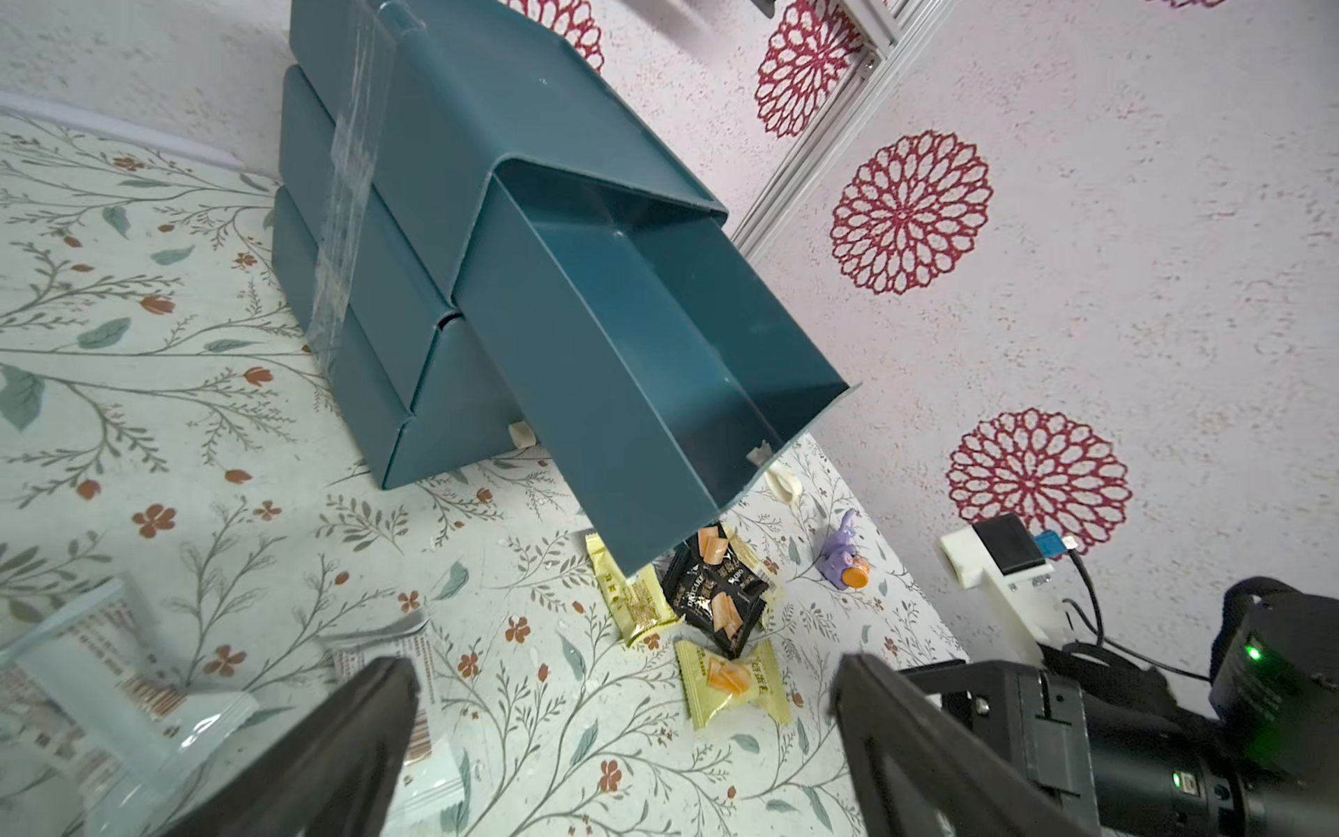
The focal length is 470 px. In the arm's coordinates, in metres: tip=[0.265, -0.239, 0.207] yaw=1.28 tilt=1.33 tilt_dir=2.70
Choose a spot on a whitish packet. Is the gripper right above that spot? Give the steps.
Whitish packet: at (95, 710)
Spot straight below the gripper: (398, 830)
Error right in the image ≈ -0.122 m
Error up in the image ≈ 0.022 m
Image right, in the arm's axes = (cos(yaw), sin(yaw)) = (cos(1.28), sin(1.28)) = (0.287, 0.958)
Image up, in the arm's axes = (-sin(yaw), cos(yaw)) = (-0.958, 0.287)
Move = error right × image right + error up × image up = -0.122 × (0.287, 0.958) + 0.022 × (-0.958, 0.287) = (-0.056, -0.111) m
New position = tip + move = (0.265, -0.239) + (-0.056, -0.111) = (0.209, -0.350) m
Length of the move = √((-0.056)² + (-0.111)²) = 0.124 m
Lined up (within 0.02 m)? 0.124 ≥ 0.02, so no
